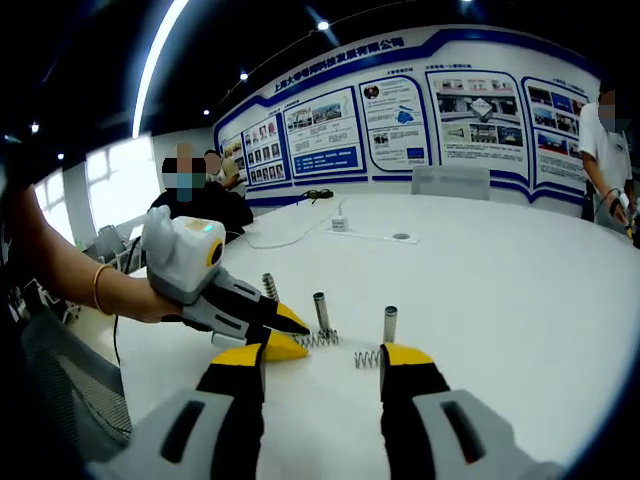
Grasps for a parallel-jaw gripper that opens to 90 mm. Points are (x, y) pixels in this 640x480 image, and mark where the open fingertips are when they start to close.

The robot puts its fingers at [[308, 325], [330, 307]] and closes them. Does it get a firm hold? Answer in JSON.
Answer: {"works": true}

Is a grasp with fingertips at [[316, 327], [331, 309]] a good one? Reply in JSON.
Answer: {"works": true}

